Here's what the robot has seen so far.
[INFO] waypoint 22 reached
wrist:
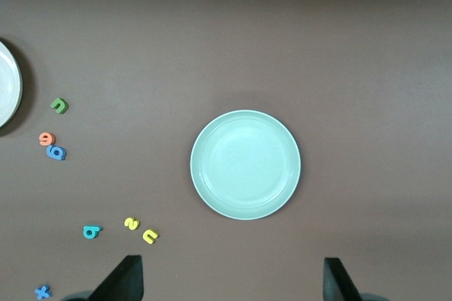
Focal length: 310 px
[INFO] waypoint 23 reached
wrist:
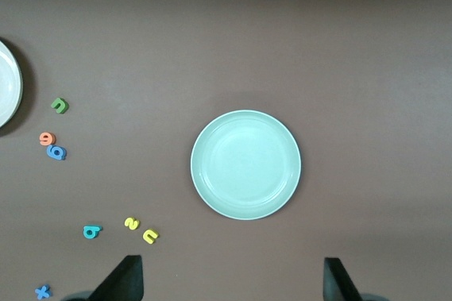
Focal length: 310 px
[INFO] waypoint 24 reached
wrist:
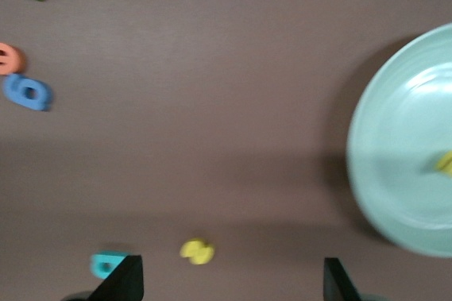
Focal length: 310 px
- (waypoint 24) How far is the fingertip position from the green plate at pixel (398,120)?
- 19.3 cm.
